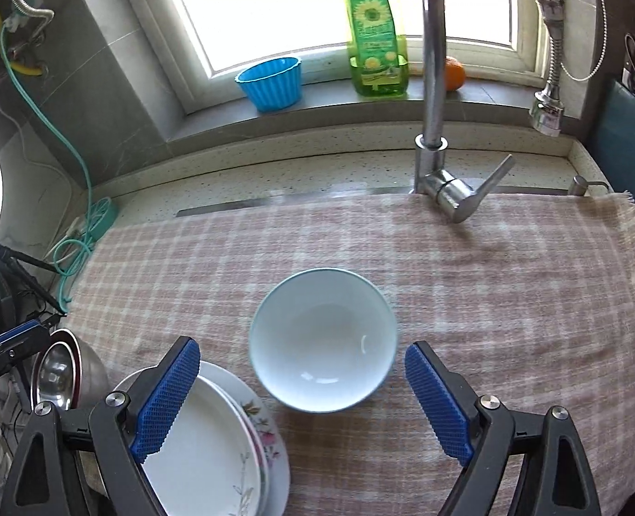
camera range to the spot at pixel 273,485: 0.168 meters
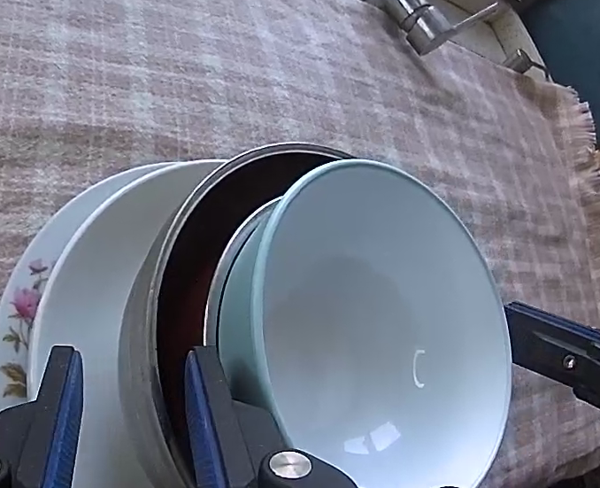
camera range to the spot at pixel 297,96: 0.355 meters
